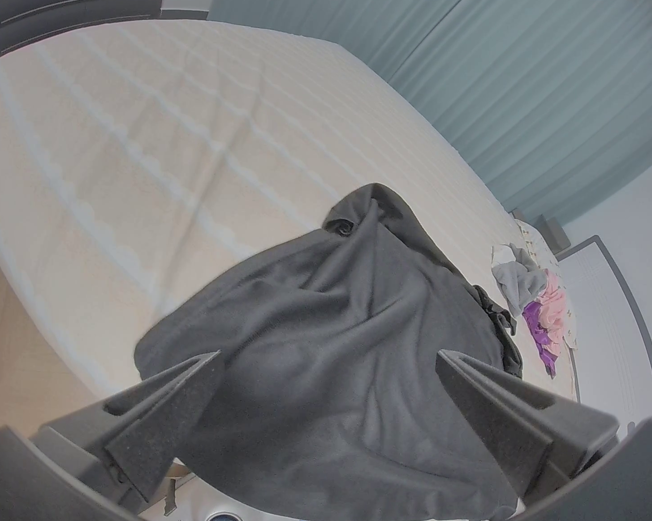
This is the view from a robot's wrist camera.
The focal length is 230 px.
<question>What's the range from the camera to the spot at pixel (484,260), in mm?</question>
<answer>521</answer>
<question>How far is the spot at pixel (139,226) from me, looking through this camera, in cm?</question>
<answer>15</answer>
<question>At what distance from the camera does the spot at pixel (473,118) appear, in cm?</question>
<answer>115</answer>
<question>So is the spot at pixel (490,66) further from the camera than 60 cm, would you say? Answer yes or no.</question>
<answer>yes</answer>
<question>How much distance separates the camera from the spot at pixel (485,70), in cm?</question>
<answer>93</answer>
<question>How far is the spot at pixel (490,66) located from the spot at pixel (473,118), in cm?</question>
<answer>35</answer>
